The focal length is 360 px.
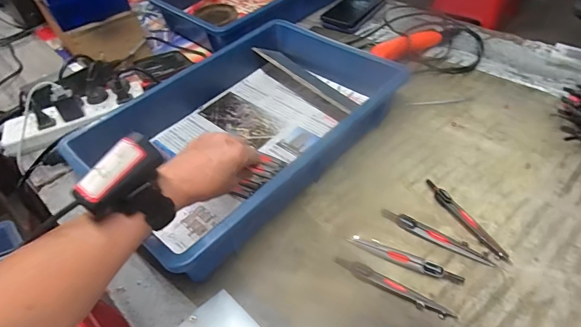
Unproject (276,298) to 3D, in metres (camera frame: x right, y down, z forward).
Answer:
(-0.015, 0.147, 0.390)

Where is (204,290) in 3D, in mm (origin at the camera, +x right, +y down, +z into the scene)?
(-95, 141, 399)

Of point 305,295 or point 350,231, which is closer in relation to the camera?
point 305,295

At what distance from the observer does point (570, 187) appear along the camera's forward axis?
46.5 cm

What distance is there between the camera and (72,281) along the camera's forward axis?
0.263 meters

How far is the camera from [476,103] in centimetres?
59.2

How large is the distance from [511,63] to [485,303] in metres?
0.470

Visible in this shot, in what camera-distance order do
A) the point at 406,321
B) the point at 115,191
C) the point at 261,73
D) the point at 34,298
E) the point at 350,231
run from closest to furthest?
the point at 34,298, the point at 115,191, the point at 406,321, the point at 350,231, the point at 261,73

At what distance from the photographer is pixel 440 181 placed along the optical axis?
488 millimetres

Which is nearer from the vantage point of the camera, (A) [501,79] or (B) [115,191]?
(B) [115,191]

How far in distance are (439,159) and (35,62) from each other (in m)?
0.843

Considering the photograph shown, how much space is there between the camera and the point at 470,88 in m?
0.620

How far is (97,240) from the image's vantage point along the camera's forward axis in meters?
0.284

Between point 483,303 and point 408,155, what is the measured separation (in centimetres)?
21.9

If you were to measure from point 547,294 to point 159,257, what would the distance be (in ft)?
1.324

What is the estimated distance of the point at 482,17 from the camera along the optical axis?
1.894 metres

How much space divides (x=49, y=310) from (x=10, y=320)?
0.074 feet

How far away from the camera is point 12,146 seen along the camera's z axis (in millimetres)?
573

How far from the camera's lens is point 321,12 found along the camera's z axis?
2.707 feet

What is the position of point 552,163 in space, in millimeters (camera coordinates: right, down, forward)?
(358, 0, 492)

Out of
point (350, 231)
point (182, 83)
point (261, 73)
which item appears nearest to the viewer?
point (350, 231)

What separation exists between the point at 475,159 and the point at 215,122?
0.402 metres

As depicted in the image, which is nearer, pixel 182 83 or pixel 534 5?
pixel 182 83
